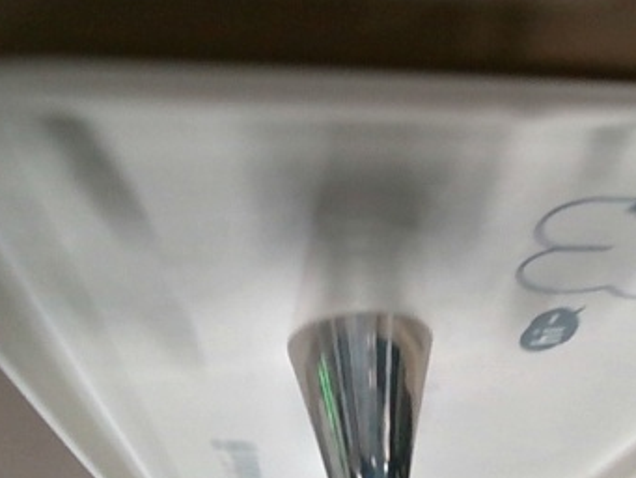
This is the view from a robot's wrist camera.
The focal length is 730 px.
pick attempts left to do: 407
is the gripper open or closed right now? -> can't tell, since no gripper jaws are clearly visible.
Is the tray at (49, 215) located more distant from the camera compared to the spot at (360, 400)? Reply YES or NO. -> NO
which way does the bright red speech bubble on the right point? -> it's dark grey, not red
Does the point at (64, 281) lie farther from the camera than the point at (456, 393)? Reply YES or NO. -> NO
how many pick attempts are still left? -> there are 407 pick attempts left.
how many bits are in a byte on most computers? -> eight bits
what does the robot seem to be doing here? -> unclear, maybe moving a shiny metal thing
